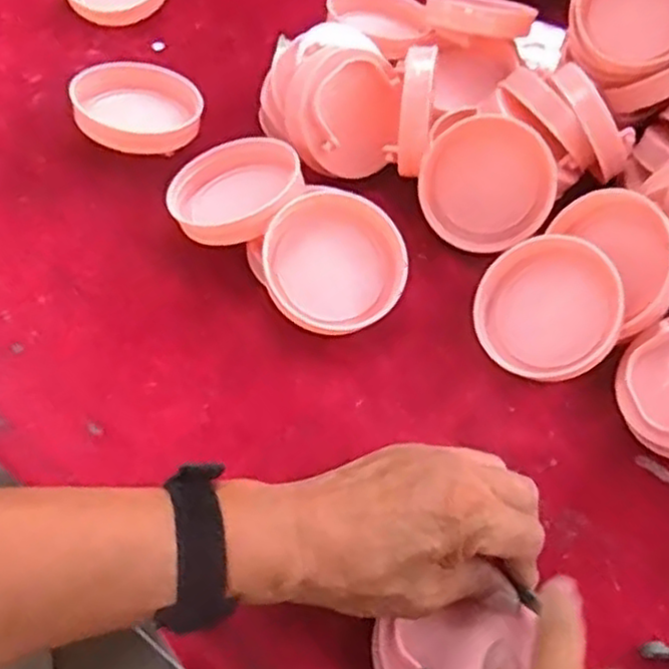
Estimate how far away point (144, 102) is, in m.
0.545
